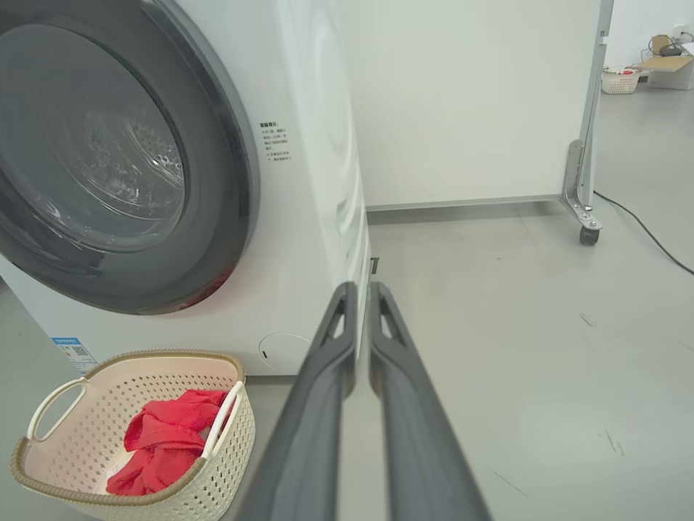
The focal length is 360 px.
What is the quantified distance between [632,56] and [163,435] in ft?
12.345

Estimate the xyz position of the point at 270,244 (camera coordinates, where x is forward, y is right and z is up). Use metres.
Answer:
(0.509, -0.111, 0.023)

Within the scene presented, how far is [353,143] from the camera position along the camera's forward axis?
796 mm

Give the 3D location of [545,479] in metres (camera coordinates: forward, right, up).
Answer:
(0.477, 0.268, -0.297)

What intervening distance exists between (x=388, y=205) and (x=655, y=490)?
0.932 m

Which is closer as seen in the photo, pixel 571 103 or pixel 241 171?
pixel 241 171

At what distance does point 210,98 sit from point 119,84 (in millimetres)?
139

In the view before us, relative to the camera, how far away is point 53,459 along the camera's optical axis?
0.508 metres

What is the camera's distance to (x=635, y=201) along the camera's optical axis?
110.3 centimetres

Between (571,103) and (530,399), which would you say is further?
(571,103)

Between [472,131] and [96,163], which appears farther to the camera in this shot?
[472,131]

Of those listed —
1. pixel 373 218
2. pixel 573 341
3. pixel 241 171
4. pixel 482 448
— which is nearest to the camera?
pixel 241 171

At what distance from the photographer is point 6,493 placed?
57.1 cm

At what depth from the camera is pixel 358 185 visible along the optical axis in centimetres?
80.7

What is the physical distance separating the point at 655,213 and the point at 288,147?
1150 mm

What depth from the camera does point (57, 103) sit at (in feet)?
1.446

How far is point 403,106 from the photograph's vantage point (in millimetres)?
1013

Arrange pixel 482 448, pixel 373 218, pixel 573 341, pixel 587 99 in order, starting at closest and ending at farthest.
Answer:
pixel 482 448, pixel 573 341, pixel 587 99, pixel 373 218

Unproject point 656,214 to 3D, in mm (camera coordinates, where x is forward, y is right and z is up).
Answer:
(1022, 904, 135)

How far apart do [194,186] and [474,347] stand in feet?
1.882

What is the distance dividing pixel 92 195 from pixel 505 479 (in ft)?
2.350

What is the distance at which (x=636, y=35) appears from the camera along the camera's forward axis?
2.601 meters

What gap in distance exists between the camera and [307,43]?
442mm
